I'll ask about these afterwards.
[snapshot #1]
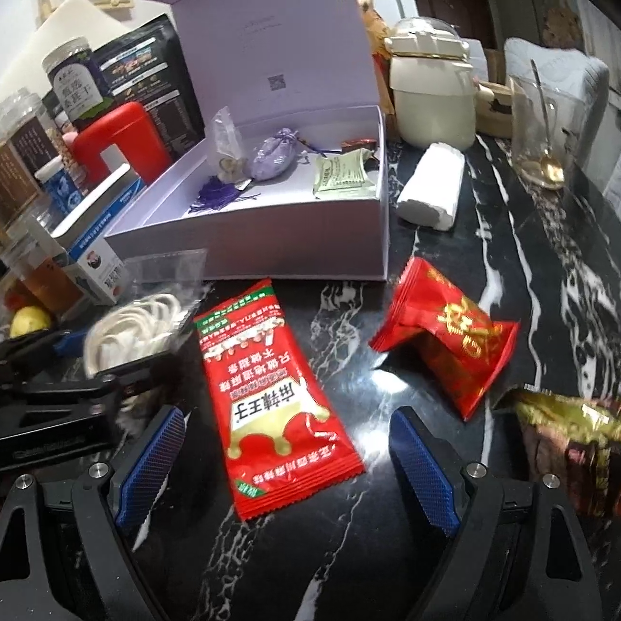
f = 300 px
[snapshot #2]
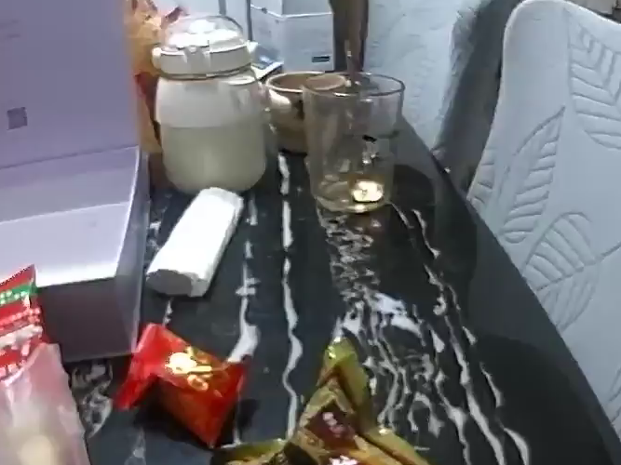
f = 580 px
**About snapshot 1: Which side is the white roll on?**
right

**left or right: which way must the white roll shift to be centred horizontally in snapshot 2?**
right

